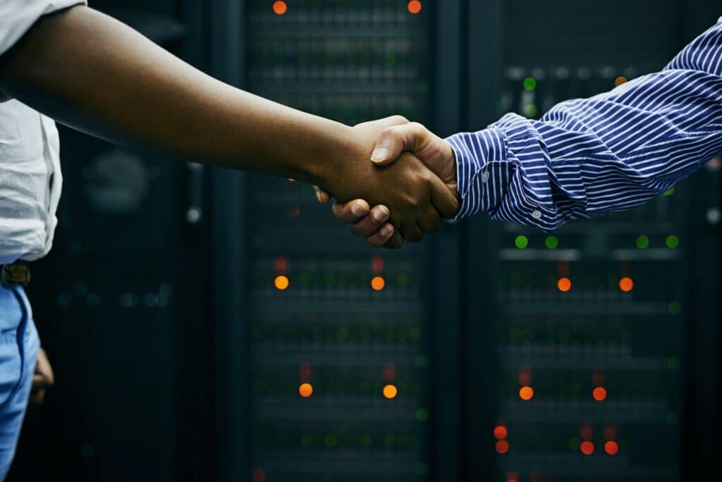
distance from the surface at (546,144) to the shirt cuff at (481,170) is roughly 7 cm
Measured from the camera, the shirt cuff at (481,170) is 88 cm away.
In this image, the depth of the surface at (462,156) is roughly 88 cm.
